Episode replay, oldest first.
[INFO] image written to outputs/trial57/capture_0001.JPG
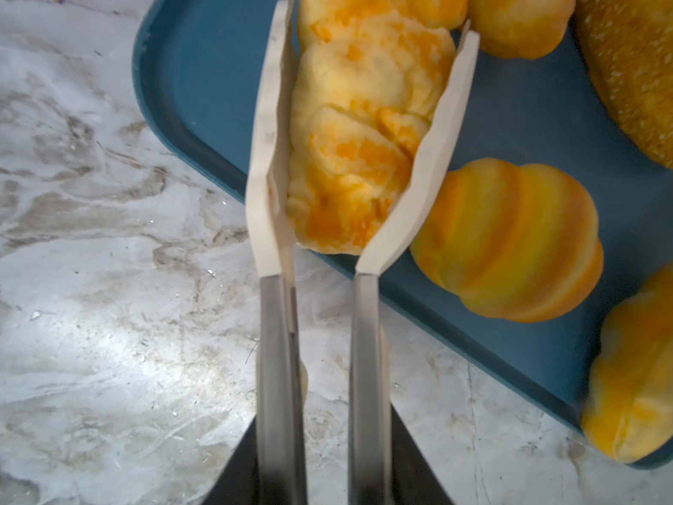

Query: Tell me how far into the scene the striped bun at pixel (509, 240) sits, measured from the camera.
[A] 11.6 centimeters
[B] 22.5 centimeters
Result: A
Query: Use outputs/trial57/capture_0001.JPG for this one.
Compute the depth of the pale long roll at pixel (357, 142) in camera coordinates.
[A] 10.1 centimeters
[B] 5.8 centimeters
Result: A
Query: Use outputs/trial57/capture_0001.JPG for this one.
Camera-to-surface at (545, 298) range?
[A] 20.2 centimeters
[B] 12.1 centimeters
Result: B
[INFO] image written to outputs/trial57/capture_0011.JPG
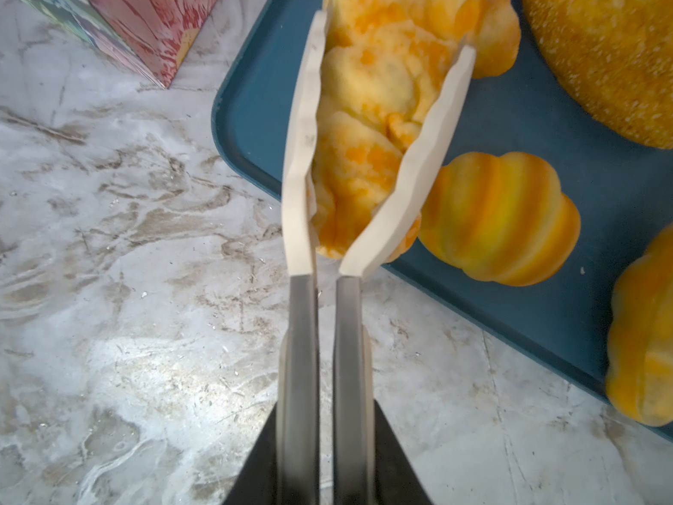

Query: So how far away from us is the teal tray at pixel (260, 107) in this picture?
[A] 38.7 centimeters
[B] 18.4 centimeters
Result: B
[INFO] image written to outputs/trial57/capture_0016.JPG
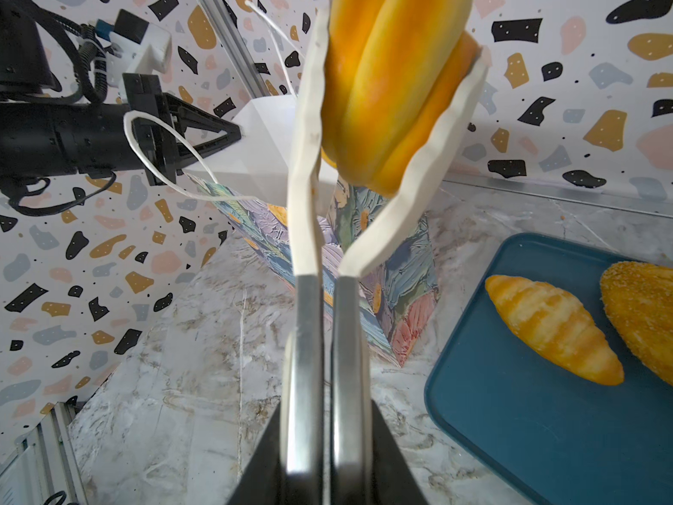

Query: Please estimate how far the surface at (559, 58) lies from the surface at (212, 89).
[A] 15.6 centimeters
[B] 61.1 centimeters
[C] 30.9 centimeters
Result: B
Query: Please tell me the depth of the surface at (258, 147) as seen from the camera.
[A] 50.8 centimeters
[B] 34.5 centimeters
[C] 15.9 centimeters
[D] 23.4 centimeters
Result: B
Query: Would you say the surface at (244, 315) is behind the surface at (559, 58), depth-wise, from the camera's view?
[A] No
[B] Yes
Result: B
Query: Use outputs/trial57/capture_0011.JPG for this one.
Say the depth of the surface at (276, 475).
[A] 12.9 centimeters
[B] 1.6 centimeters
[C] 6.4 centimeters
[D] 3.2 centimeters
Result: C
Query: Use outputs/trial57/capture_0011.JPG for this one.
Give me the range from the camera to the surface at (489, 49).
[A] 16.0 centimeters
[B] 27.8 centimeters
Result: A
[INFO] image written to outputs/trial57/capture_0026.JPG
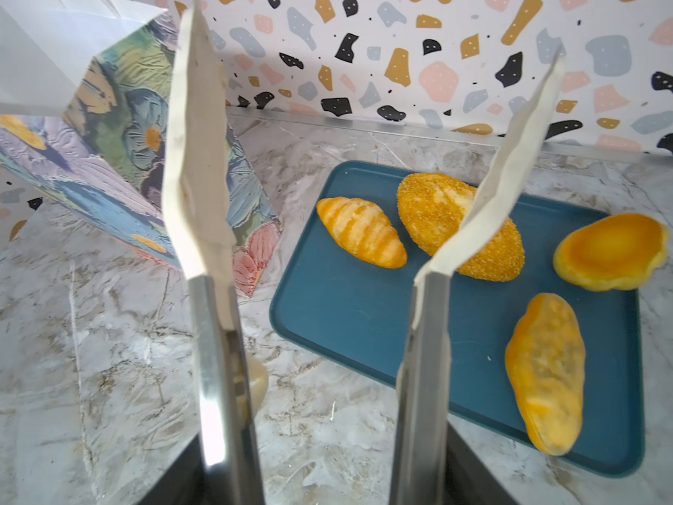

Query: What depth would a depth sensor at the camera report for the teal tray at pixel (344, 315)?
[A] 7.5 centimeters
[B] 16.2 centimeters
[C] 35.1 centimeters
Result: C
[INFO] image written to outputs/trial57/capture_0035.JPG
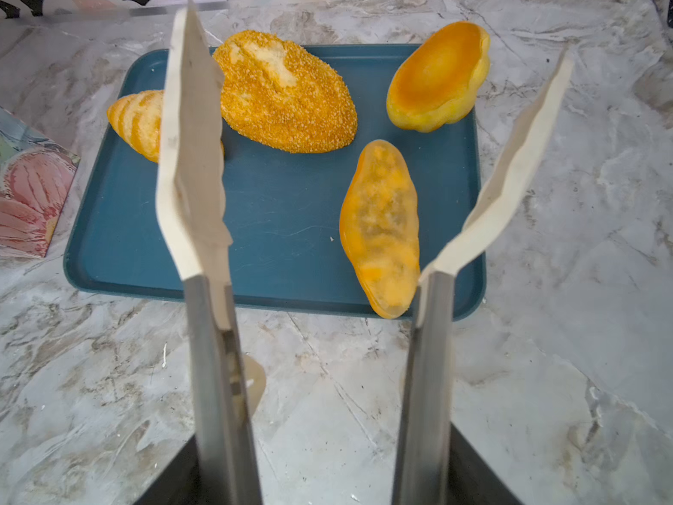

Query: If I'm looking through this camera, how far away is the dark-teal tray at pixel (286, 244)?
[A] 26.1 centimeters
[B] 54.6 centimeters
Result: A
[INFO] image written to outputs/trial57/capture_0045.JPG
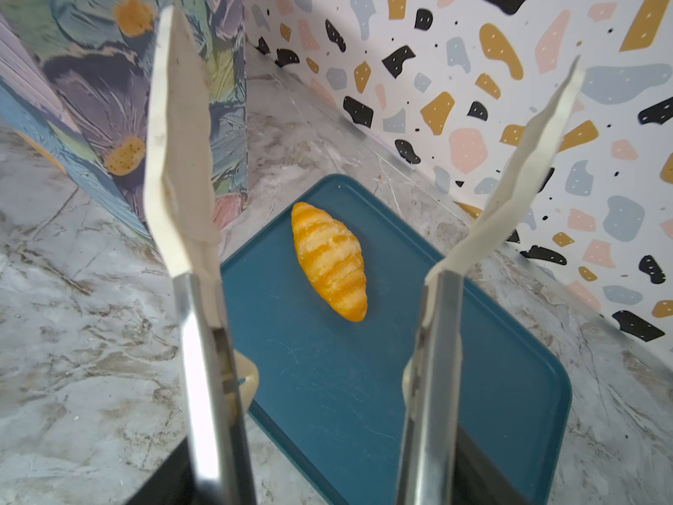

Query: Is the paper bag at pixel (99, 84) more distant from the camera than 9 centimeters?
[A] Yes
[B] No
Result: A
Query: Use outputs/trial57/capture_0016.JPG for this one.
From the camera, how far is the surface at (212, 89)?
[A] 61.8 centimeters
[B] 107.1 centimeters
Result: A
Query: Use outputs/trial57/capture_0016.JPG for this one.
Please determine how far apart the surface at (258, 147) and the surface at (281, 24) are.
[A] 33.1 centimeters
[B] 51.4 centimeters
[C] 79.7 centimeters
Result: A
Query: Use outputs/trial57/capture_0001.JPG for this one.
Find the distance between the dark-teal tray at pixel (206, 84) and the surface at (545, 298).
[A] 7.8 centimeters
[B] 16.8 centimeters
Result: B
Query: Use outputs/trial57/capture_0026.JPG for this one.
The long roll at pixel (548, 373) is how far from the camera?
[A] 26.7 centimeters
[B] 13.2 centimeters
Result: A
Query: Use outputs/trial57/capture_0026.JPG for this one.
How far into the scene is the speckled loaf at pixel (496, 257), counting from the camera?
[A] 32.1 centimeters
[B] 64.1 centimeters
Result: A
